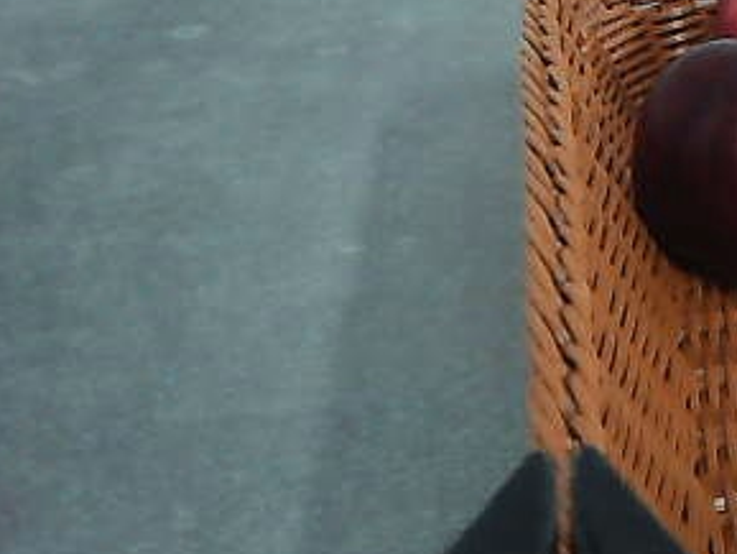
**Can you tell how far the surface at 202,519 is from the camera, in millimetres?**
291 millimetres.

**Tell me which of the surface at 536,552 and the surface at 240,220 sits nearer to the lens.**
The surface at 536,552.

**How far does the camera sit from the surface at 409,514, in millimetres?**
279 millimetres.

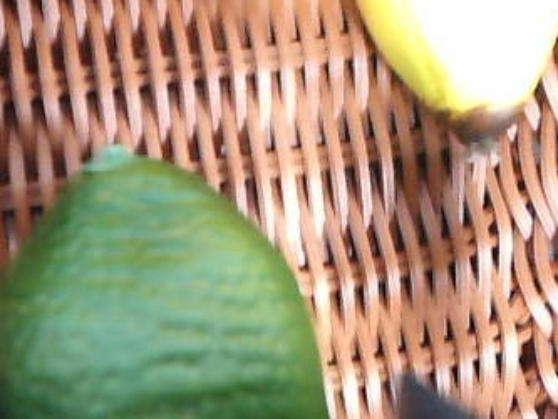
**Can you tell how far the surface at 175,331 is from the camera, in millimetres?**
101 millimetres.

**Tell me which of the surface at 198,377 and the surface at 491,292 sits nearer to the lens.**
The surface at 198,377.

**How far does the camera sit from the surface at 213,253, in millimetres?**
108 millimetres.

